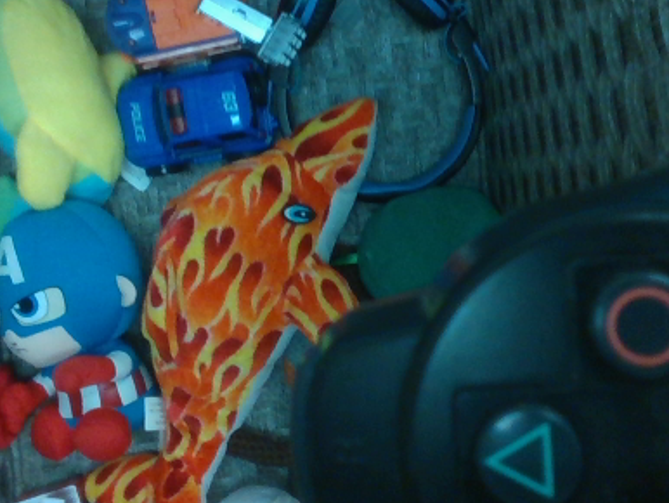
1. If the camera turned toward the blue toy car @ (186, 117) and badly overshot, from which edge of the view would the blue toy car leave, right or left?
right
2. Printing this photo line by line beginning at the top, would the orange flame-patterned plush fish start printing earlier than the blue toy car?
no
